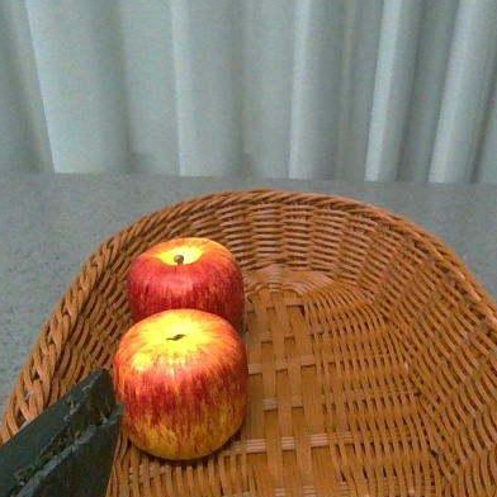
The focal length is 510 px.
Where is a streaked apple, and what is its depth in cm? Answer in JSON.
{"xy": [180, 360], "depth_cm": 23.0}
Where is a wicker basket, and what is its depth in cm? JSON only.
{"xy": [383, 449], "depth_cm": 26.5}
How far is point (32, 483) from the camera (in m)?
0.069
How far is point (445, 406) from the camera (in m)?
0.274
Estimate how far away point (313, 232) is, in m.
0.416
